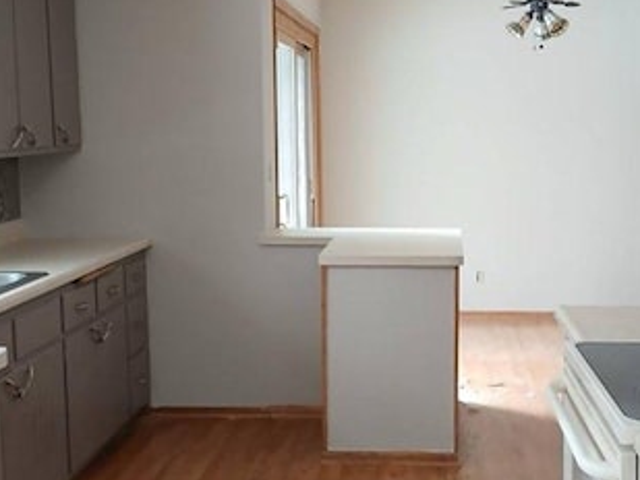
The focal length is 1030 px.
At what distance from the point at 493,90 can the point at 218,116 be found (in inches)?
116

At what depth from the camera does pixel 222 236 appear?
15.9ft

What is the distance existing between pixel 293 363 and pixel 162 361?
2.04ft

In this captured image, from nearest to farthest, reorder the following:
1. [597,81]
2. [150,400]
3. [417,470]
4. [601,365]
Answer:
[601,365], [417,470], [150,400], [597,81]

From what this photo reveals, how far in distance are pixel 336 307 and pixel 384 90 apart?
334 centimetres

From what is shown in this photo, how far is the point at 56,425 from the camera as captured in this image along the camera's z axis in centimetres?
376

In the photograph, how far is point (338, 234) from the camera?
15.9 ft

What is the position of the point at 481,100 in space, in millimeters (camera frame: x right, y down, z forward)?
(1132, -978, 7190)

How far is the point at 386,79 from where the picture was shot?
7.27 meters

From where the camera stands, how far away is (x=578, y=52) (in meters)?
7.01

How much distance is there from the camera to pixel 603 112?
23.1 feet

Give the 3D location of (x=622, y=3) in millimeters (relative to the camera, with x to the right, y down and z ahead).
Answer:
(2058, -1614, 6943)

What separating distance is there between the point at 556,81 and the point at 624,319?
465cm

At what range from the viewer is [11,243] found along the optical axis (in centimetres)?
468

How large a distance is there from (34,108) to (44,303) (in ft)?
3.34

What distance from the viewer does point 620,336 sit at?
99.0 inches

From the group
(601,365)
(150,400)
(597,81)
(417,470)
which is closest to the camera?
(601,365)

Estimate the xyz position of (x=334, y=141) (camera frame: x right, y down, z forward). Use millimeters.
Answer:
(107, -699, 7375)

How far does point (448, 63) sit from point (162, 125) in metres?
2.95

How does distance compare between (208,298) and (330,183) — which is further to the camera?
(330,183)

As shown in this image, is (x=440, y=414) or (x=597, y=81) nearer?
(x=440, y=414)

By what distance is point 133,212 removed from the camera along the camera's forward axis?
488 cm

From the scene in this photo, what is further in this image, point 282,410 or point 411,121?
point 411,121
